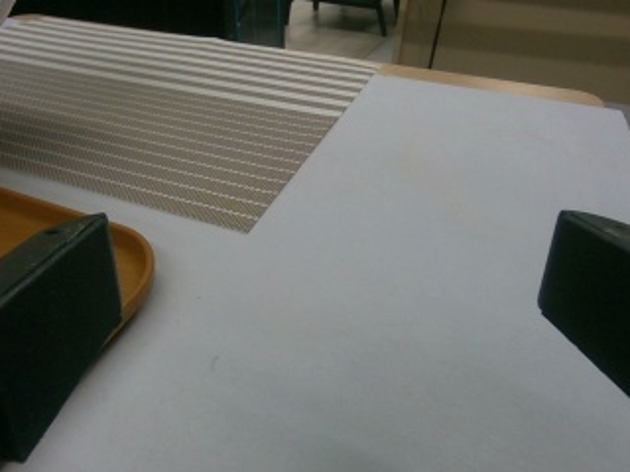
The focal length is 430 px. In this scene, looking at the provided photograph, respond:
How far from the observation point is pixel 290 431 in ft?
0.459

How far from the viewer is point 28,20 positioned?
53.1 cm

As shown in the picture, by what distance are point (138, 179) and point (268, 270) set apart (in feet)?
0.370

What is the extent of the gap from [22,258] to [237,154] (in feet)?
0.740

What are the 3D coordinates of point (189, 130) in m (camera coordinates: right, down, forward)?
(-0.091, -0.076, 0.306)

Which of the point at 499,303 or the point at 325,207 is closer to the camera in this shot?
the point at 499,303

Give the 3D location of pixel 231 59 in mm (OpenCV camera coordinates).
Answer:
(-85, -179, 429)

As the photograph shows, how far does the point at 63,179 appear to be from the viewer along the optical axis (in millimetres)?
251

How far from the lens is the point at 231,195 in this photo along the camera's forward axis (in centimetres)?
24.4

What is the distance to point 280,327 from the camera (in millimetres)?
173

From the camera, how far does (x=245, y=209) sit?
0.234 metres

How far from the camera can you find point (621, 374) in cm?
7.5

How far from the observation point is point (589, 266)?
0.083 metres

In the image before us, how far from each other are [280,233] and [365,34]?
337.6cm

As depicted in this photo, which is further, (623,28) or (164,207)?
(623,28)

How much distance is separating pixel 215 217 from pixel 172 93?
18.4cm

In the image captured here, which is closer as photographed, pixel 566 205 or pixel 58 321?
pixel 58 321

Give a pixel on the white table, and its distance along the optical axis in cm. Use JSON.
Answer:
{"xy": [453, 195], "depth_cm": 25.1}
